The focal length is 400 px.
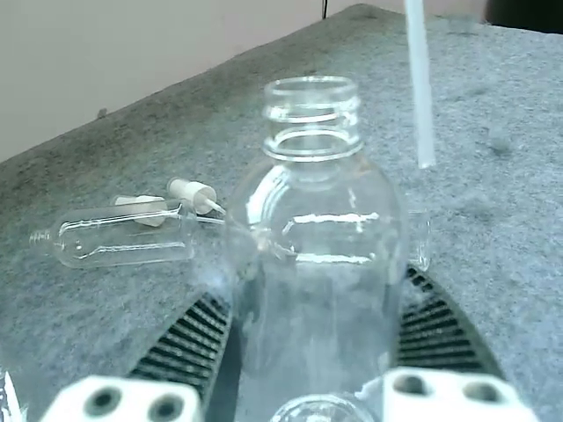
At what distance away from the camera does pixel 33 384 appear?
8.50 inches

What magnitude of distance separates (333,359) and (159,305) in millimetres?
181

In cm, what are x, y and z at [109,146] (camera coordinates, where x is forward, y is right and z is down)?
(40.0, -17.2, -6.4)

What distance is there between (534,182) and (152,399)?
0.313 metres

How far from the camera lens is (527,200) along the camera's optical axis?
283 mm

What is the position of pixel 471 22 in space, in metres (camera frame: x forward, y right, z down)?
(0.560, 0.267, -0.264)

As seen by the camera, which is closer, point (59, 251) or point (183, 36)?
point (59, 251)

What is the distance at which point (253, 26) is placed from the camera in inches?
21.73

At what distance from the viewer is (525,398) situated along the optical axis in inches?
7.24

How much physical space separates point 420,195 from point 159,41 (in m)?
0.351

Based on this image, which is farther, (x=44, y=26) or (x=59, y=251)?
(x=44, y=26)

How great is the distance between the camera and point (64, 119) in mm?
427

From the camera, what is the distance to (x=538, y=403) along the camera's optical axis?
7.15 inches

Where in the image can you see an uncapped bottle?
[312,255]

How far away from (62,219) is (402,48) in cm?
44.1

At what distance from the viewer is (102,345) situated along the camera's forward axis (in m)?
0.231

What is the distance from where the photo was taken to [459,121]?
37.0cm

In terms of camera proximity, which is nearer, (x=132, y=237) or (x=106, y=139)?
(x=132, y=237)
